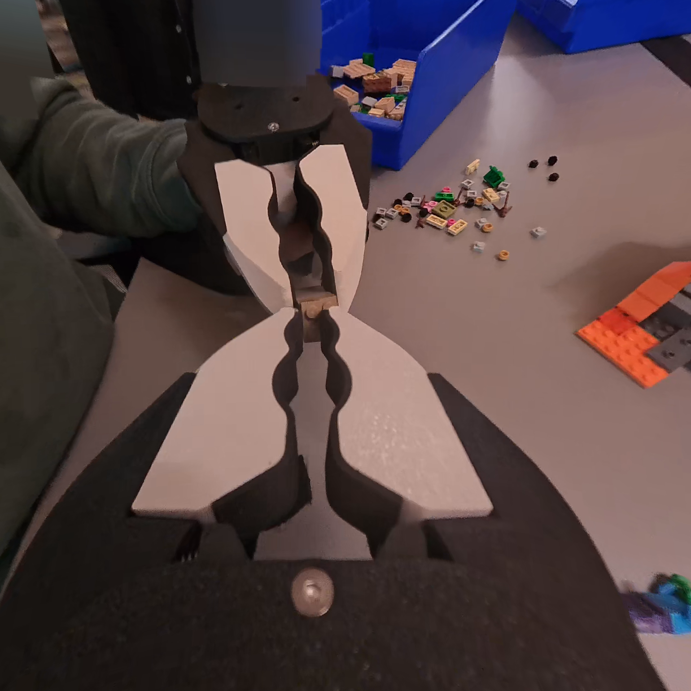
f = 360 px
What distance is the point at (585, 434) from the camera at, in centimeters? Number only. 22.1
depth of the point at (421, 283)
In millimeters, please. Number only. 288
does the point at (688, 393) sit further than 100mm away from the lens yes
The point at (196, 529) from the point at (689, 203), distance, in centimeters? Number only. 42.3
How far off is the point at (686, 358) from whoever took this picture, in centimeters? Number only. 23.5
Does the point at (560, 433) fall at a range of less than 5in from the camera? no
